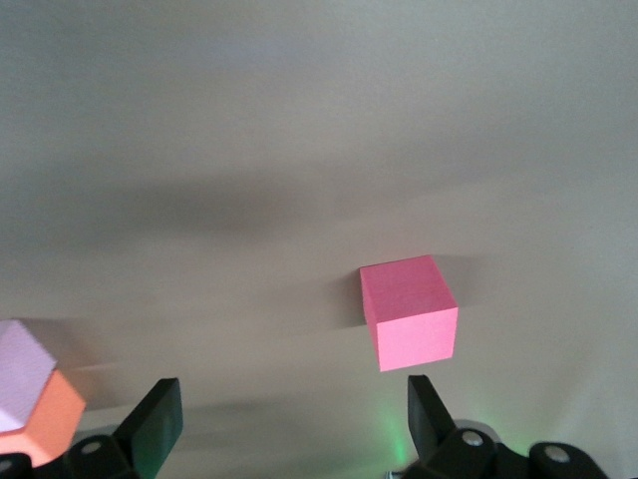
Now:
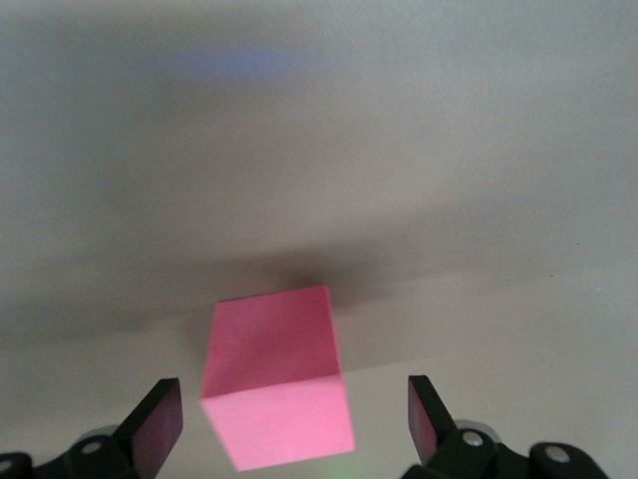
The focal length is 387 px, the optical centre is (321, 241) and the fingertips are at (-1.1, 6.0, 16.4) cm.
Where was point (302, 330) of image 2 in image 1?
[425, 283]
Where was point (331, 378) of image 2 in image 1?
[451, 310]
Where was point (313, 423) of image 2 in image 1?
[433, 339]
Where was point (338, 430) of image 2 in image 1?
[446, 343]
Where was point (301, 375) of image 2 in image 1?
[434, 308]
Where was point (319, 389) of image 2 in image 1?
[443, 317]
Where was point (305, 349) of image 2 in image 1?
[431, 293]
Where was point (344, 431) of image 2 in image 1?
[449, 344]
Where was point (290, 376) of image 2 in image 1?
[428, 309]
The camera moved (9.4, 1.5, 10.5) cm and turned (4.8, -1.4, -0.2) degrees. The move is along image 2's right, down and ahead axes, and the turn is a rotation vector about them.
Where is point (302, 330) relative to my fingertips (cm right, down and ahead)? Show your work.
Same point in image 1: (425, 283)
Lens distortion: small
With the camera's turn undone = (425, 283) rotated by (-4.8, 1.4, 0.2) degrees = (436, 317)
Disparity in x = 436 - 302 = 134 px
Pixels from centre = 436 - 321 = 115 px
Depth = (focal length * move right - pixels from centre * move ahead) / disparity = (387 * 9.4 - 115 * 10.5) / 134 = (3637.8 - 1207.5) / 134 = 2430.3 / 134 = 18.1 cm
Right of the camera = (x - centre x) * depth / focal length = (302 - 321) * 18.1 / 387 = -0.9 cm
Down from the camera = (y - centre y) * depth / focal length = (330 - 241) * 18.1 / 387 = 4.2 cm
From the fingertips = (right, down, depth) - fingertips = (-0.9, 4.2, 18.1) - (-1.1, 6.0, 16.4) = (0.2, -1.8, 1.7) cm
Would closing now pinch that exact spot? no
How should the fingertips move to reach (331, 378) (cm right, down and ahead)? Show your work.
Same point in image 1: (451, 310)
Lens distortion: small
With the camera's turn undone = (451, 310) rotated by (-4.8, 1.4, 0.2) degrees = (464, 345)
Disparity in x = 464 - 331 = 133 px
Pixels from centre = 464 - 321 = 143 px
Depth = (focal length * move right - pixels from centre * move ahead) / disparity = (387 * 9.4 - 143 * 10.5) / 133 = (3637.8 - 1501.5) / 133 = 2136.3 / 133 = 16.1 cm
Right of the camera = (x - centre x) * depth / focal length = (331 - 321) * 16.1 / 387 = 0.4 cm
Down from the camera = (y - centre y) * depth / focal length = (378 - 241) * 16.1 / 387 = 5.7 cm
From the fingertips = (right, down, depth) - fingertips = (0.4, 5.7, 16.1) - (-1.1, 6.0, 16.4) = (1.5, -0.3, -0.3) cm
Would closing now pinch that exact spot? yes
